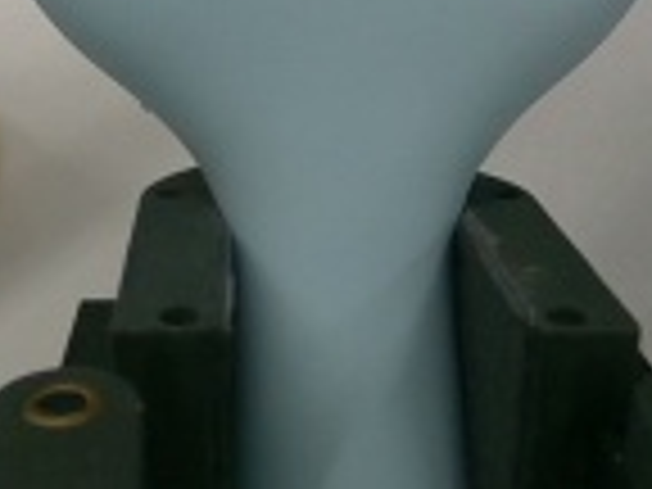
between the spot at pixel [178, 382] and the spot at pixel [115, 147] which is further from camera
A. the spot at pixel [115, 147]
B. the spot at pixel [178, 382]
A

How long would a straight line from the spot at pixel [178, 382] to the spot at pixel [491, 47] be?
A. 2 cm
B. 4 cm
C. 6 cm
B

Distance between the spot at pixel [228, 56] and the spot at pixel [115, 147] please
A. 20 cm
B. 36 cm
A

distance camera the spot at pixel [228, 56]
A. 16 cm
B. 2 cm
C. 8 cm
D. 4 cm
C

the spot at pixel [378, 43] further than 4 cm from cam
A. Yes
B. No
A

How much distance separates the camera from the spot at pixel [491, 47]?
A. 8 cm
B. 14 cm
A

